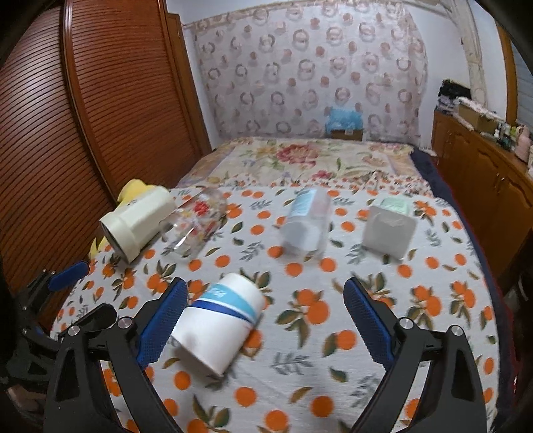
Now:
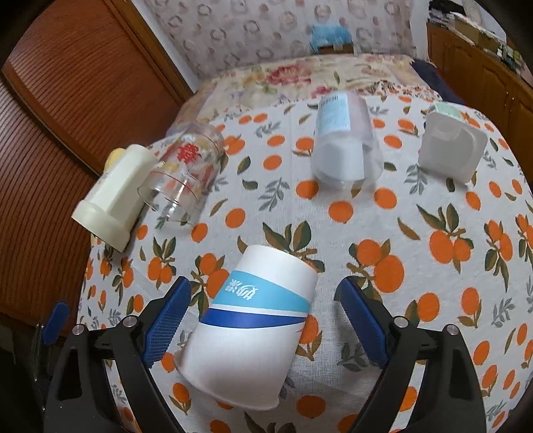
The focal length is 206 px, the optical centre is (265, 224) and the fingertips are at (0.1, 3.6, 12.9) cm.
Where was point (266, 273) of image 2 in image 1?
[234, 287]
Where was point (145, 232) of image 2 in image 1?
[152, 254]
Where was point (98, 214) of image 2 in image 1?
[122, 227]
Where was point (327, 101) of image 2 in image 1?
[301, 193]
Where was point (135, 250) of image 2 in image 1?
[140, 265]
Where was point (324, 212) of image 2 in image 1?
[282, 268]
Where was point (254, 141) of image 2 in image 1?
[248, 211]
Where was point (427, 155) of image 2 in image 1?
[368, 237]
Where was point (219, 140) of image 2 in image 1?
[224, 204]
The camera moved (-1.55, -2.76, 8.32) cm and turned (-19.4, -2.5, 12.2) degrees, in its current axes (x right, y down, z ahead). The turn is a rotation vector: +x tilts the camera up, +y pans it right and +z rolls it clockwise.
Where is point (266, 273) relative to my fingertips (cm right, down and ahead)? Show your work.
In image 1: (234, 287)
Lens distortion: small
With the camera's turn undone = (234, 287) rotated by (19.4, 2.5, -12.2) degrees = (250, 220)
Shift in y = 220 - 273 = -53 px
Pixels from centre = 220 - 224 = -4 px
Depth = (focal length * move down - pixels from centre * move ahead) / shift = (206 * (-2.76) - (-4) * 8.32) / (-53) = (-568.56 - (-33.28)) / (-53) = -535.28 / (-53) = 10.1 cm
Right of the camera = (x - centre x) * depth / focal length = (266 - 265) * 10.1 / 206 = 0.0 cm
Down from the camera = (y - centre y) * depth / focal length = (273 - 224) * 10.1 / 206 = 2.4 cm
From the fingertips = (right, down, depth) - fingertips = (0.0, 2.4, 10.1) - (0.1, 3.6, 12.9) = (-0.1, -1.2, -2.8) cm
Would the fingertips close on that exact spot? no
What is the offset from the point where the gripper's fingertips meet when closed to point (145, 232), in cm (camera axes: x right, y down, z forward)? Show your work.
In image 1: (152, 254)
Lens distortion: too large to triangulate
Estimated depth ≈ 23.6 cm
Right of the camera ≈ -15.6 cm
Down from the camera ≈ 1.0 cm
From the fingertips = (right, down, depth) - fingertips = (-15.6, 1.0, 23.6) - (0.1, 3.6, 12.9) = (-15.7, -2.6, 10.7) cm
Would the fingertips close on that exact spot? no
